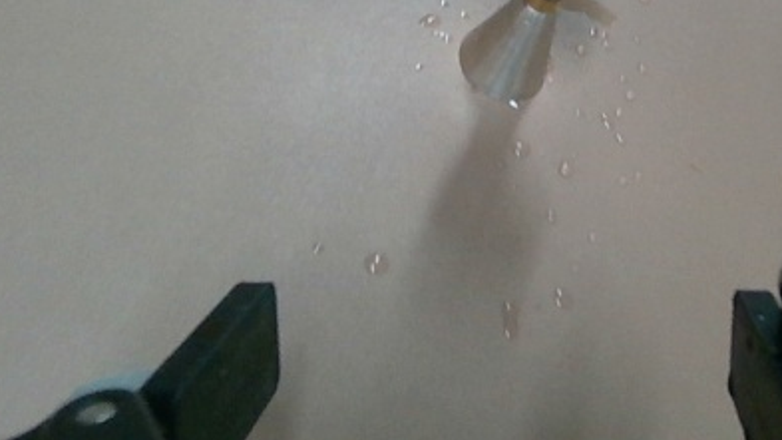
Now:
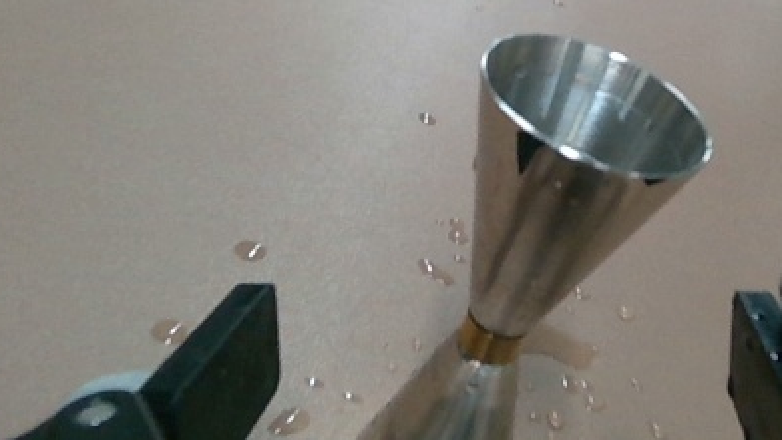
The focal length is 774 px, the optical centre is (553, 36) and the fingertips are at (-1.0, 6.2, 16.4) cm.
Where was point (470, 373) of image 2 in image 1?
[528, 14]
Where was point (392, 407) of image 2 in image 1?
[485, 24]
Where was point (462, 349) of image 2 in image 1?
[525, 0]
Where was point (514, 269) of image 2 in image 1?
out of view
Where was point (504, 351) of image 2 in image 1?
[548, 5]
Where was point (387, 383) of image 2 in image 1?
[484, 10]
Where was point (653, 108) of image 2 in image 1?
out of view
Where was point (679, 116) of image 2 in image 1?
out of view
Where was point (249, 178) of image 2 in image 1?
out of view
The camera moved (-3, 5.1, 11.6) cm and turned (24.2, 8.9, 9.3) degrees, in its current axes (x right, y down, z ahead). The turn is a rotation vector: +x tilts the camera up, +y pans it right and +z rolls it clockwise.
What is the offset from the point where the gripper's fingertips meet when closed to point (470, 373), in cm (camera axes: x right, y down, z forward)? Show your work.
Match in image 1: (528, 14)
Lens distortion: small
Corrected for the turn = (528, 14) rotated by (-24.2, -8.9, -9.3) degrees = (423, 375)
Shift in x = 423 - 470 = -47 px
Pixels from centre = 423 - 553 = -130 px
Depth = (focal length × move right - pixels from centre × move ahead) / shift = (774 × (-3) - (-130) × 11.6) / (-47) = (-2322 - (-1508)) / (-47) = -814 / (-47) = 17.3 cm
Right of the camera = (x - centre x) × depth / focal length = (470 - 553) × 17.3 / 774 = -1.9 cm
Down from the camera = (y - centre y) × depth / focal length = (373 - 36) × 17.3 / 774 = 7.5 cm
From the fingertips = (right, down, depth) - fingertips = (-1.9, 7.5, 17.3) - (-1.0, 6.2, 16.4) = (-0.9, 1.3, 0.9) cm
Would closing now pinch that exact spot? maybe
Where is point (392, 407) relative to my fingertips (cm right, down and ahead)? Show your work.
Match in image 1: (485, 24)
Lens distortion: small, but there's too little parallax to triangulate reliably
Estimated depth ≈ 19.3 cm
Right of the camera = (x - centre x) × depth / focal length = (392 - 553) × 19.3 / 774 = -4.0 cm
Down from the camera = (y - centre y) × depth / focal length = (407 - 36) × 19.3 / 774 = 9.3 cm
From the fingertips = (right, down, depth) - fingertips = (-4.0, 9.3, 19.3) - (-1.0, 6.2, 16.4) = (-3.0, 3.1, 2.9) cm
Would closing now pinch that exact spot? no
